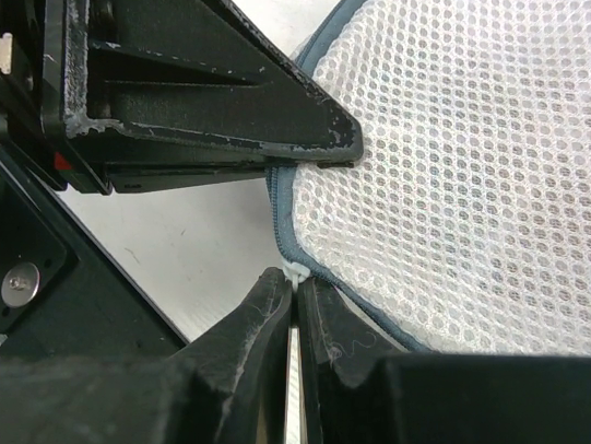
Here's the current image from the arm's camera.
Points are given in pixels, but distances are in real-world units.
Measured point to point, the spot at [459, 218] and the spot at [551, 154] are 0.04 m apart.
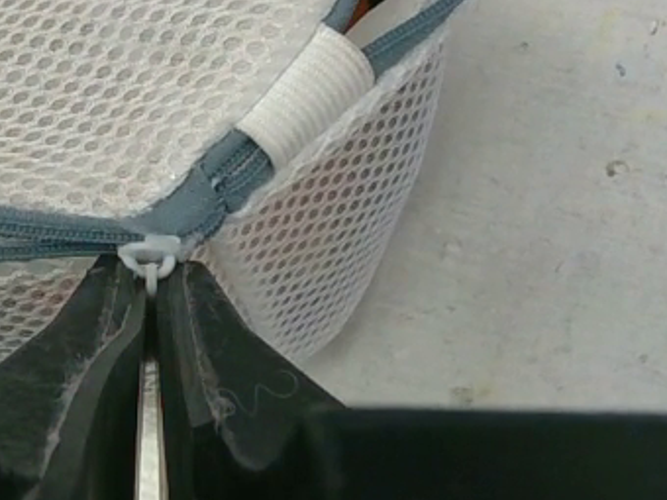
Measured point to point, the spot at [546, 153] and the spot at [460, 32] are 0.05 m apart.
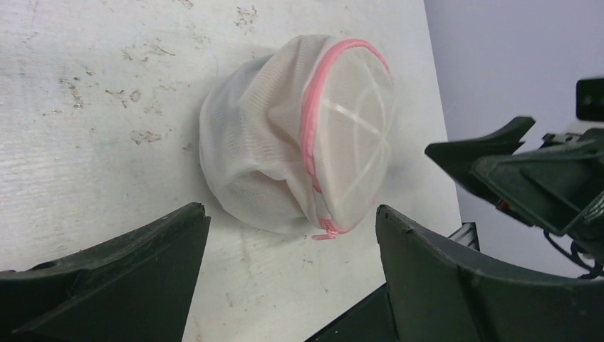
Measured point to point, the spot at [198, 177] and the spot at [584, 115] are 0.37 m apart.
